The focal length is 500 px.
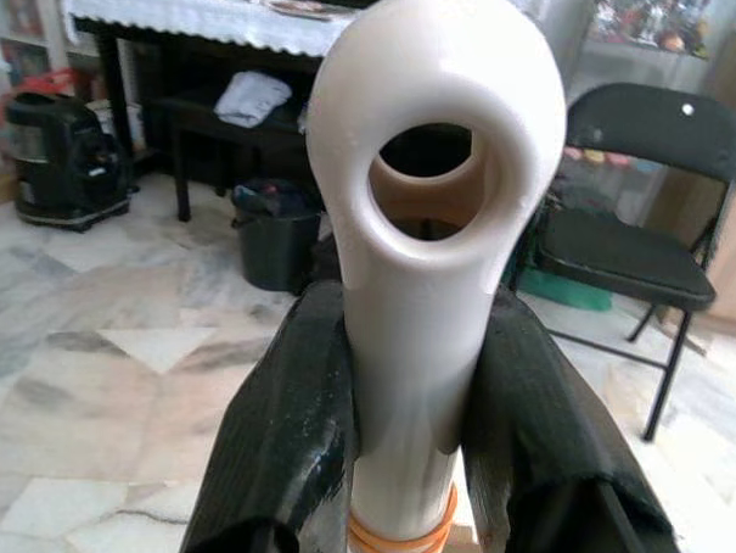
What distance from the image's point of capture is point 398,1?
0.064 meters

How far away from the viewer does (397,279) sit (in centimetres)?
6.0

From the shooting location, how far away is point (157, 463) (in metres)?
0.924

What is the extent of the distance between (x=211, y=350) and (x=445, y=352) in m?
1.191

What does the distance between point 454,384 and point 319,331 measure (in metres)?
0.021

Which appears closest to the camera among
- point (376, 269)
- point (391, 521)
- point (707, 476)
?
point (376, 269)

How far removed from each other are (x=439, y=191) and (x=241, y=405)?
40 mm

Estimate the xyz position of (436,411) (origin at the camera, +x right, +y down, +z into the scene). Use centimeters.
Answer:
(1.0, 2.0, 7.3)

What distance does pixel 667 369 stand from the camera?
1.142m

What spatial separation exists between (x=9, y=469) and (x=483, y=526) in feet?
3.582

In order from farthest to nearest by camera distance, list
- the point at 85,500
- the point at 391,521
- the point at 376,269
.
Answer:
the point at 85,500, the point at 391,521, the point at 376,269

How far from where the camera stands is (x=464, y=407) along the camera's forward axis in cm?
7.8

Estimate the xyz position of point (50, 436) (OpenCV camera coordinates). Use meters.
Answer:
(-0.611, 0.308, 0.937)

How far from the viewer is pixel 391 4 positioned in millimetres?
64

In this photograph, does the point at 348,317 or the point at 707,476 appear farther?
the point at 707,476

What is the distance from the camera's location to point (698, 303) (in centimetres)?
100.3

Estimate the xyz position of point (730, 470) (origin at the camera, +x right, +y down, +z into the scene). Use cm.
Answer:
(81.9, 43.9, 111.0)

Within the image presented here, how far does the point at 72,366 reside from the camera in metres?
1.079

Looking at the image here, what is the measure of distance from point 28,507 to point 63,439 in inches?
5.06

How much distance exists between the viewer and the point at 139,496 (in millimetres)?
873

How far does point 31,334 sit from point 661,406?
4.858 feet

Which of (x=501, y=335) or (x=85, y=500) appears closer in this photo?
(x=501, y=335)
